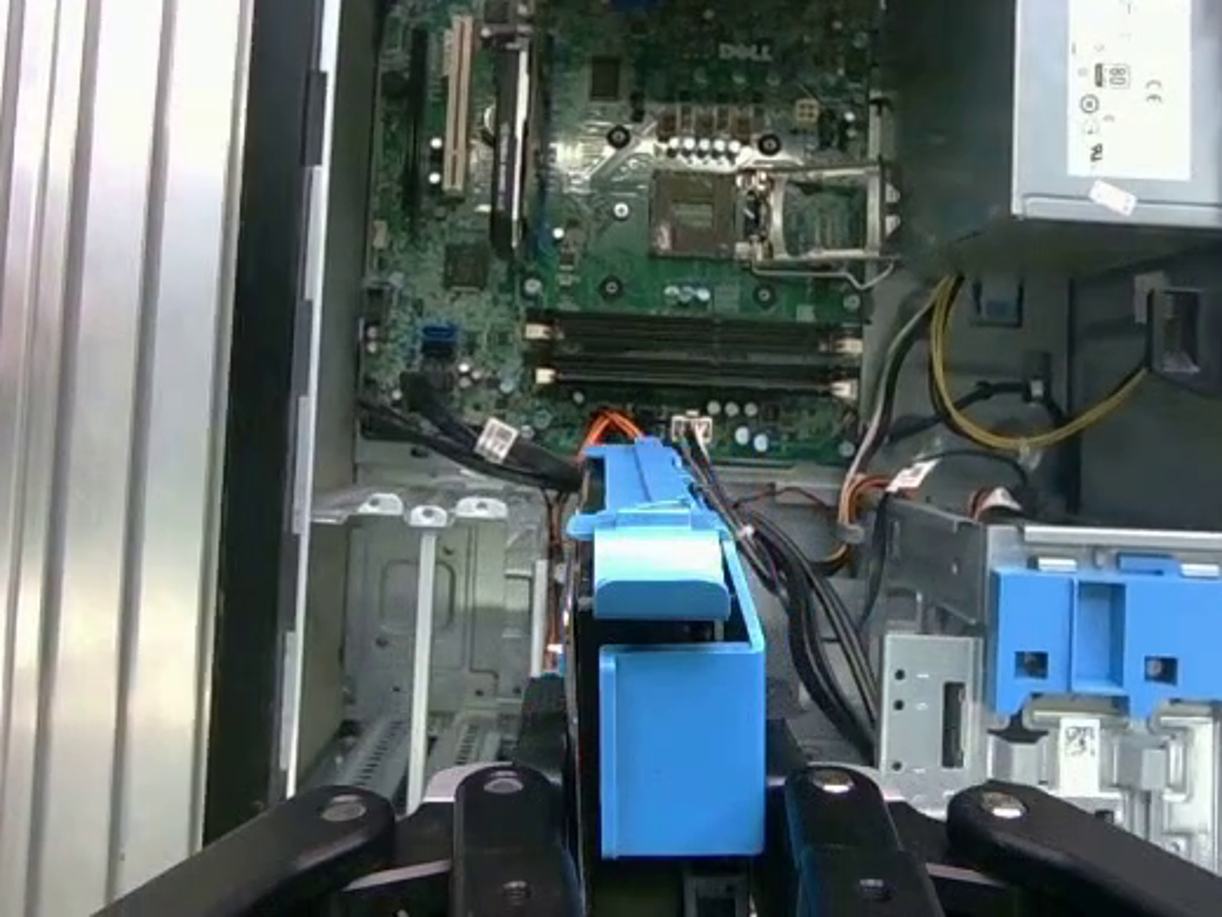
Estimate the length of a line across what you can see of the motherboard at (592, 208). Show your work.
Real size ≈ 24.5 cm
Opposite edges: (371, 192), (882, 230)
Size in the image = √((882 - 371)² + (230 - 192)²) = 512 px
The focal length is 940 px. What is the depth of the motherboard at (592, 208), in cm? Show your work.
Depth = focal length × real size / size in the image = 940 × 24.5 / 512 = 45.0 cm
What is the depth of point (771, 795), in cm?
11.6
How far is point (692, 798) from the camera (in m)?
0.113
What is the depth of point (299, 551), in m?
0.300
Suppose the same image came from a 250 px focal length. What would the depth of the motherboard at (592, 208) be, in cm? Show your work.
Depth = focal length × real size / size in the image = 250 × 24.5 / 512 = 12.0 cm
